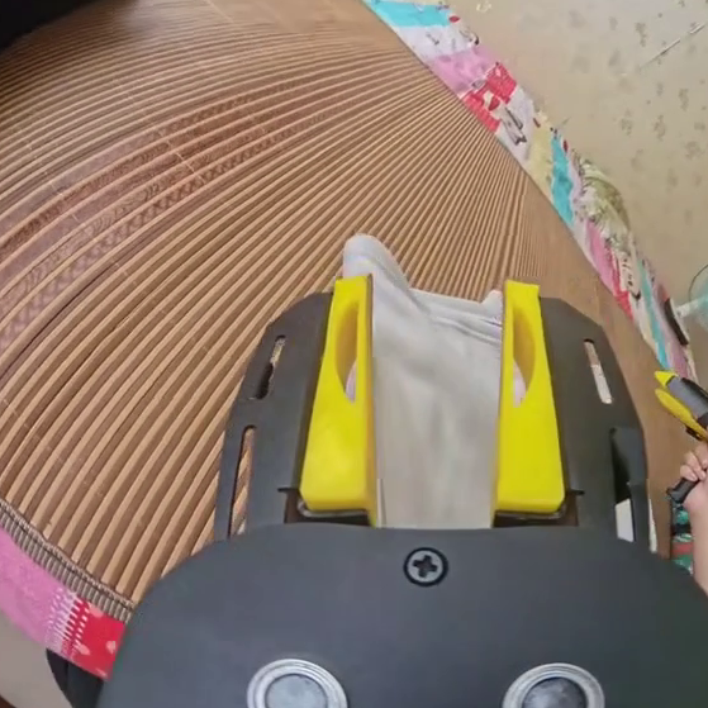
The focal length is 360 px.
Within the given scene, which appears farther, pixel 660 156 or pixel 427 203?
pixel 660 156

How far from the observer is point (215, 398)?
220mm

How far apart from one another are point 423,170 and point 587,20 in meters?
1.334

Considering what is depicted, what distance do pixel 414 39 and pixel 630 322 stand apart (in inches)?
38.33

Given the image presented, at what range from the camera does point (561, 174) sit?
923 mm

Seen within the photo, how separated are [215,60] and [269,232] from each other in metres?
0.220

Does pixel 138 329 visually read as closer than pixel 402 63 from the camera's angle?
Yes

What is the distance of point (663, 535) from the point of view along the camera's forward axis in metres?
0.516

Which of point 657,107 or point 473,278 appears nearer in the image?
point 473,278

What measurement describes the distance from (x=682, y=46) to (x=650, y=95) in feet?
0.902

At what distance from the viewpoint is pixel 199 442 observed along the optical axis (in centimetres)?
20.6

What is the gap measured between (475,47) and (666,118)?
900 mm

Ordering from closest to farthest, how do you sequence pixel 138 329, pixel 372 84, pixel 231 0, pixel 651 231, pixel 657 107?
pixel 138 329 → pixel 231 0 → pixel 372 84 → pixel 657 107 → pixel 651 231

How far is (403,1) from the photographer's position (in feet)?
2.334

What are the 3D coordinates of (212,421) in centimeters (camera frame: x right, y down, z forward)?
(-8.7, 4.2, 21.4)

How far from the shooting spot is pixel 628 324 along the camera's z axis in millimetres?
803

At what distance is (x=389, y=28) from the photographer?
56.8cm

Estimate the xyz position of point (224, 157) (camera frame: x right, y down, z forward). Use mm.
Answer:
(-119, -159, 271)

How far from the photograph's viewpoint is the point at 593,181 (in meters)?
1.088

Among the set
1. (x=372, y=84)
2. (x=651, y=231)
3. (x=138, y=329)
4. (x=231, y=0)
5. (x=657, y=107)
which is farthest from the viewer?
(x=651, y=231)

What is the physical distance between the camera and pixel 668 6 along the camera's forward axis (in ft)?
1.785

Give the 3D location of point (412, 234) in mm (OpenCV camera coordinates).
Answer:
(62, -131, 377)

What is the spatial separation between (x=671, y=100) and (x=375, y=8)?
130.7 centimetres
